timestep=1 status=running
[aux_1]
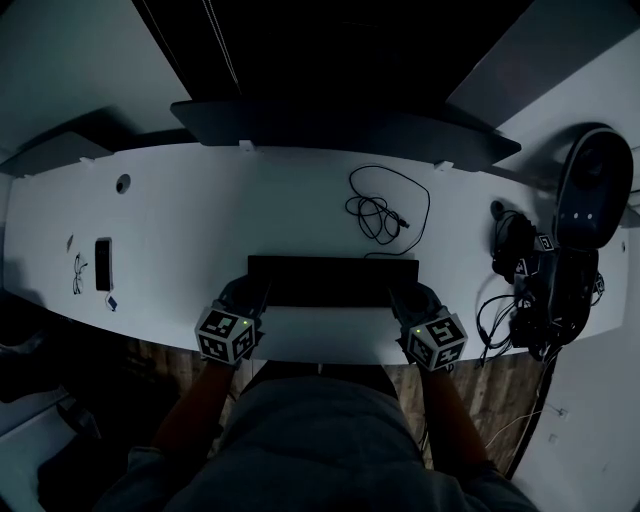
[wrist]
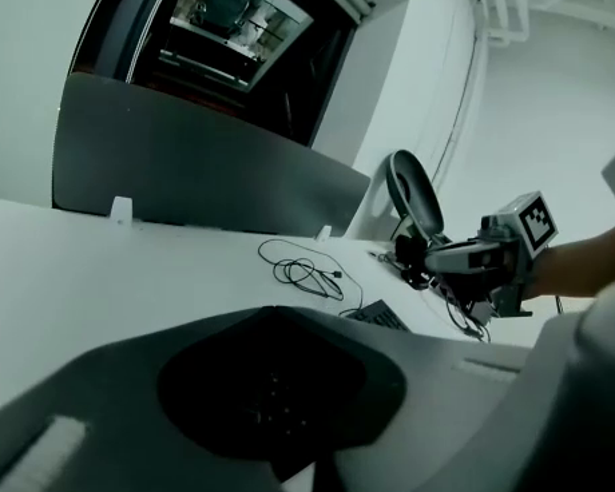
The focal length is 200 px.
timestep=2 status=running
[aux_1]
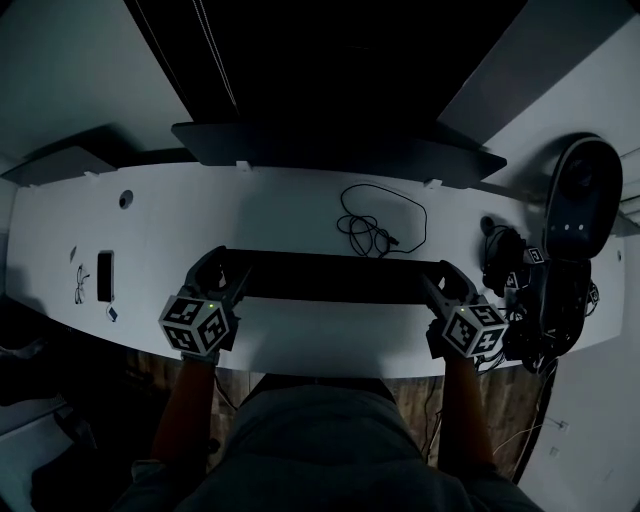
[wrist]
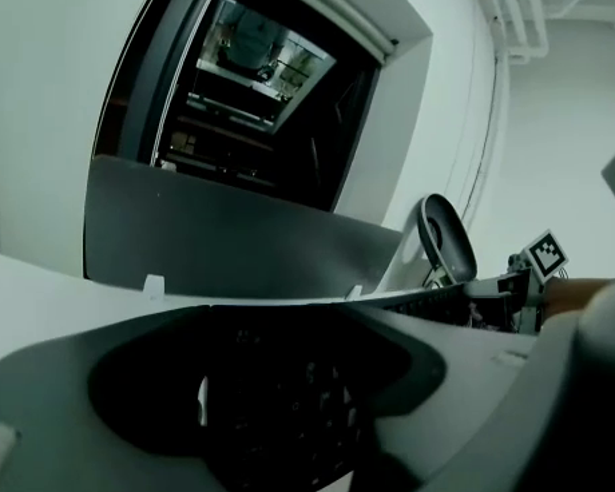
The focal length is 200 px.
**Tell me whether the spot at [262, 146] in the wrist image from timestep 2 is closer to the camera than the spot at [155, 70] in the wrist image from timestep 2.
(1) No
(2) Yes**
1

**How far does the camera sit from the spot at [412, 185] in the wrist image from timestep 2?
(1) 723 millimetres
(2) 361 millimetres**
1

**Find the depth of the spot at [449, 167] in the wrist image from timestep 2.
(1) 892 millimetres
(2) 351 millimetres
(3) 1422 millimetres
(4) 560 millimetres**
1

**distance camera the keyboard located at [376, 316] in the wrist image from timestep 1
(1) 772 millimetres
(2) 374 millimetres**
2

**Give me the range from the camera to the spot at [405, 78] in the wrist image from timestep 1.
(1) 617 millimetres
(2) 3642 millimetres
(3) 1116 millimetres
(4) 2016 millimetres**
1

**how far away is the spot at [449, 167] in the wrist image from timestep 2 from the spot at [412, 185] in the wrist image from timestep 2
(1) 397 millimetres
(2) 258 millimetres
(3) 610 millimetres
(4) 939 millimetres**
1

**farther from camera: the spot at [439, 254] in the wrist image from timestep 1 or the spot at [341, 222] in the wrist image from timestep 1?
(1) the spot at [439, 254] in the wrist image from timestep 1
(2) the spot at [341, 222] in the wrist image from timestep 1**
2

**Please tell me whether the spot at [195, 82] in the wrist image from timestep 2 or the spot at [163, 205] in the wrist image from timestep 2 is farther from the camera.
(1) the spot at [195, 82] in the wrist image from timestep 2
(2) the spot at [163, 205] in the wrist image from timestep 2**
1

